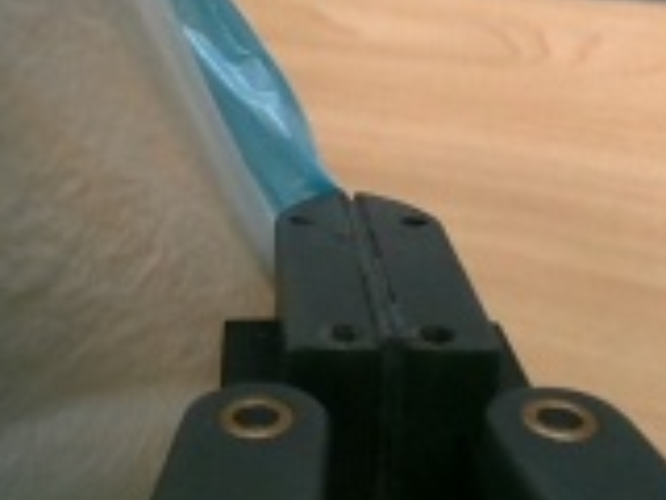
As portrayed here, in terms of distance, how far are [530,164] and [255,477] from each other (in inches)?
10.49

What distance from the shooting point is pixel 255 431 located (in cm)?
6.8

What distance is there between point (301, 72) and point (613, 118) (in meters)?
0.125

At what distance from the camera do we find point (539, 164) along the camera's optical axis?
31.4cm

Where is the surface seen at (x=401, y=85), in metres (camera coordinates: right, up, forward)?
(0.027, 0.065, 0.359)

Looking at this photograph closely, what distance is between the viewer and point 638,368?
0.823 feet

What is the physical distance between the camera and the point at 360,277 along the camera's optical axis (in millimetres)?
97

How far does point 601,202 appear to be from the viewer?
297mm

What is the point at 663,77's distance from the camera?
0.337m

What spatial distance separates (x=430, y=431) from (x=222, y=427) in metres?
0.022

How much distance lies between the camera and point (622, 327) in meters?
0.261

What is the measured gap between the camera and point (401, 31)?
387mm

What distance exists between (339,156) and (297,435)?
27.0 centimetres

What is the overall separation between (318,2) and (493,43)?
0.296ft

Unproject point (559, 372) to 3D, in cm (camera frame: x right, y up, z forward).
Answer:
(6.2, -3.3, 25.4)

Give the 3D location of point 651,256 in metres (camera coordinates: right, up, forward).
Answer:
(0.095, -0.002, 0.278)

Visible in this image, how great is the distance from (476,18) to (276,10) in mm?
92

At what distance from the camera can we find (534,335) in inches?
10.39
